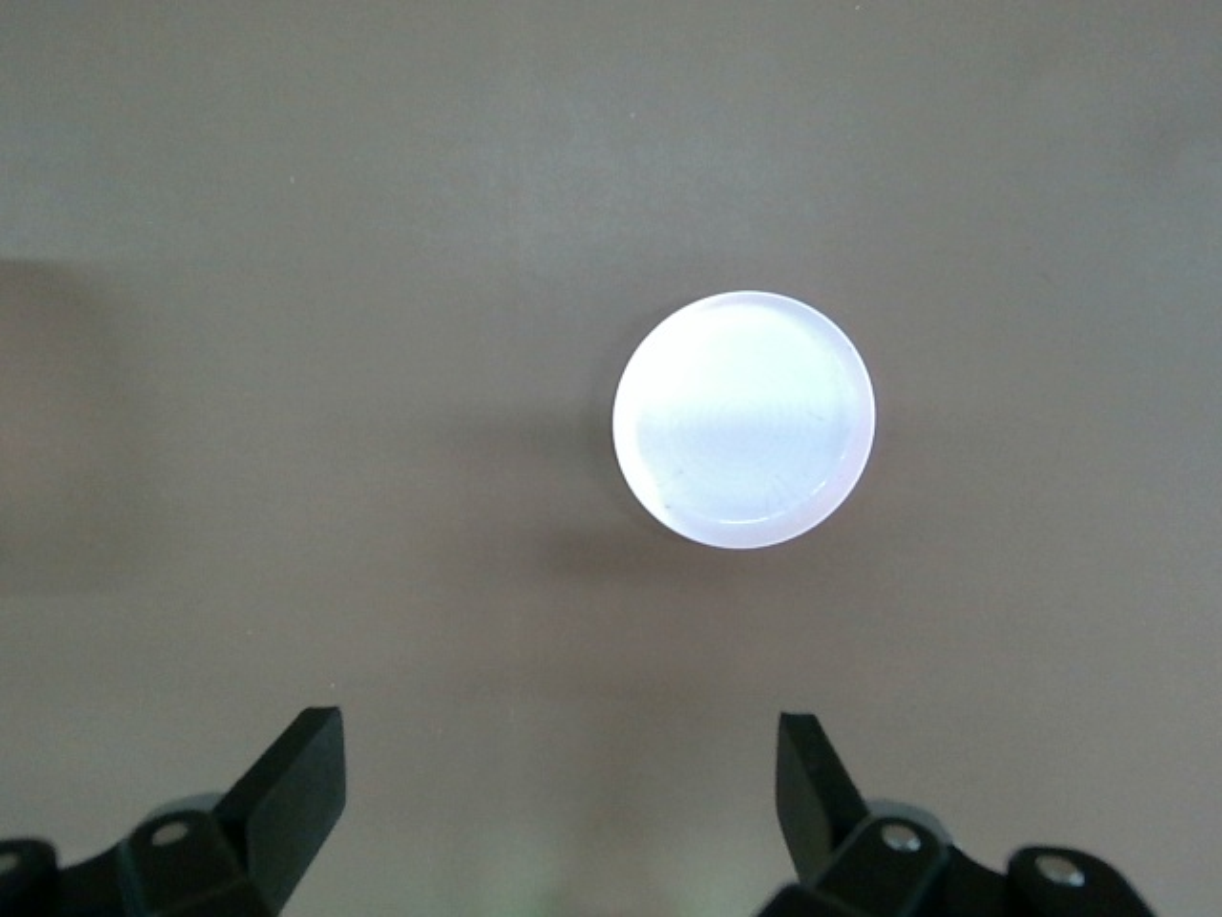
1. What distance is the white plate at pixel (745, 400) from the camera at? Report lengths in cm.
52.7 centimetres from the camera.
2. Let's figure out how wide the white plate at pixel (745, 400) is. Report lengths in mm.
Something like 184 millimetres.
